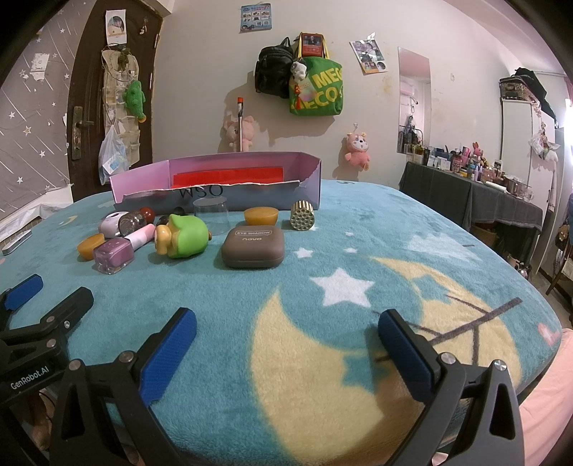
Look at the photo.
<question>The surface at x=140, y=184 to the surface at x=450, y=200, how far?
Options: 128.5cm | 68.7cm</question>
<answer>128.5cm</answer>
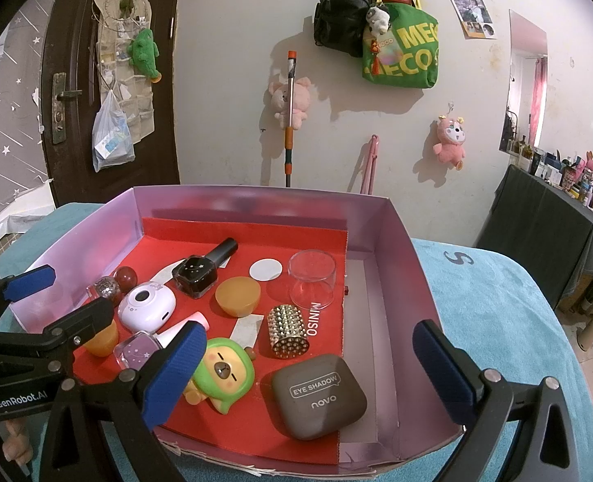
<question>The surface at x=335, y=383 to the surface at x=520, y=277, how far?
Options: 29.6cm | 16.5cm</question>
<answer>29.6cm</answer>
